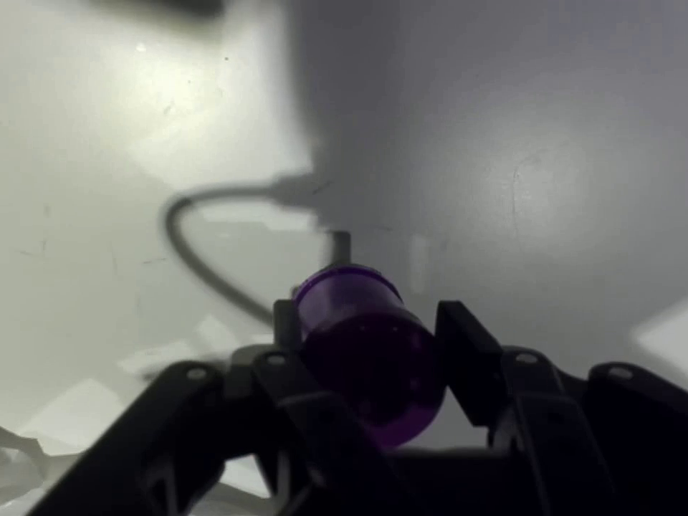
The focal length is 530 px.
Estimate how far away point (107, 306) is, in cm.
24.8
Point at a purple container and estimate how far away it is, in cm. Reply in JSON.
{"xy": [369, 350], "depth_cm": 15.3}
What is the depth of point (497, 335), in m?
0.245
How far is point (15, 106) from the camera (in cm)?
22.7
